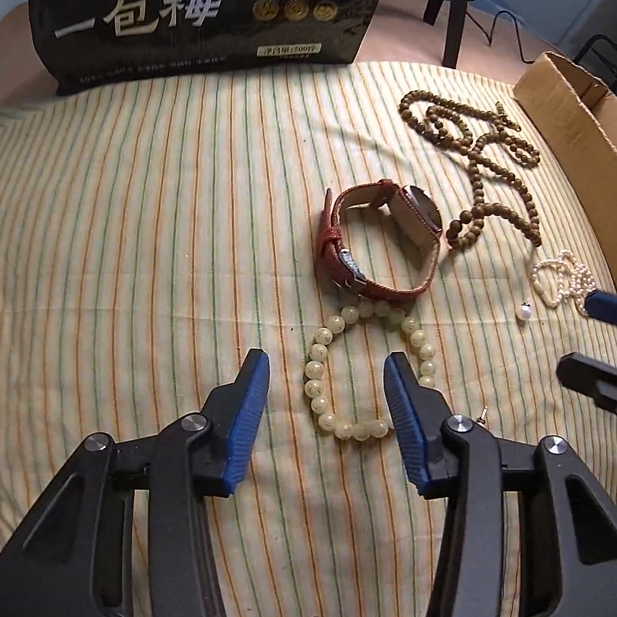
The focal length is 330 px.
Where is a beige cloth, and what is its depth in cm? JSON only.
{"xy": [91, 256], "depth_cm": 13.0}
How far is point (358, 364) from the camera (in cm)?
14.0
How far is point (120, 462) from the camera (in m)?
0.061
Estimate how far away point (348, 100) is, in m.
0.202
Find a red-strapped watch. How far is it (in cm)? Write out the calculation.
Pixel: (414, 212)
Opposite edges: (319, 228), (439, 250)
Apparent span = √((439 - 319)² + (250 - 228)²) = 122 px
Actual span ≈ 5.7 cm
Depth = focal length × actual span / apparent span = 330 × 5.7 / 122 = 15.4 cm
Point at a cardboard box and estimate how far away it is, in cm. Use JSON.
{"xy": [573, 116], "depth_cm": 19.7}
